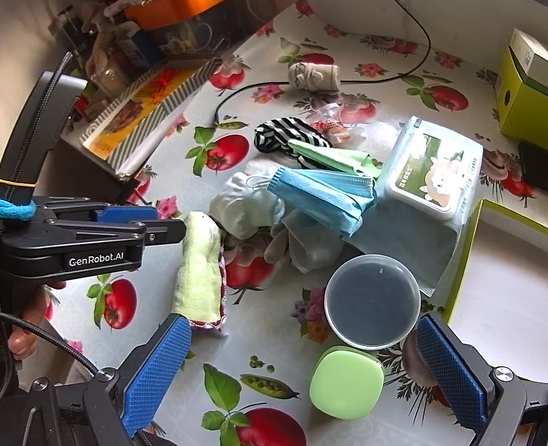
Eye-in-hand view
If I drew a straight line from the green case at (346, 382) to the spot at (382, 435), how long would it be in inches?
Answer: 3.6 inches
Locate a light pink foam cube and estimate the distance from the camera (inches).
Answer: Not found
